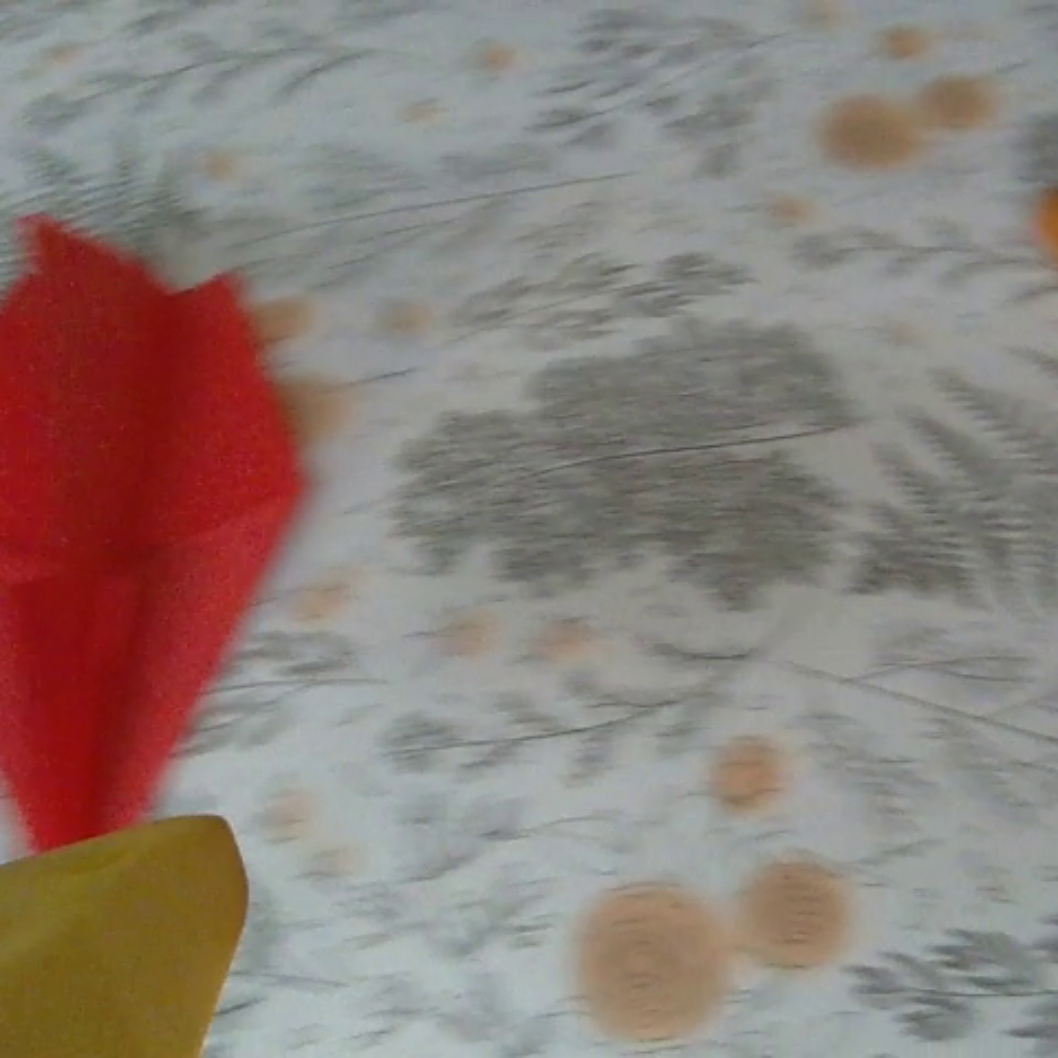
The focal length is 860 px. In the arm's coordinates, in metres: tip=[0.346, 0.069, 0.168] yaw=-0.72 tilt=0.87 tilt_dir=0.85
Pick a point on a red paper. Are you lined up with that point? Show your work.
Red paper: at (126, 483)
Going straight down, the gripper lands at: (669, 899)
Gap right in the image ≈ -0.164 m
Gap up in the image ≈ 0.119 m
Image right, in the arm's axes = (cos(yaw), sin(yaw)) = (cos(-0.72), sin(-0.72)) = (0.752, -0.659)
Image up, in the arm's axes = (-sin(yaw), cos(yaw)) = (0.659, 0.752)
Move = gap right × image right + gap up × image up = -0.164 × (0.752, -0.659) + 0.119 × (0.659, 0.752) = (-0.045, 0.198) m
Goal = tip + move = (0.346, 0.069) + (-0.045, 0.198) = (0.301, 0.267) m
Length of the move = √((-0.045)² + 0.198²) = 0.203 m
Lined up (within 0.02 m)? 0.203 ≥ 0.02, so no
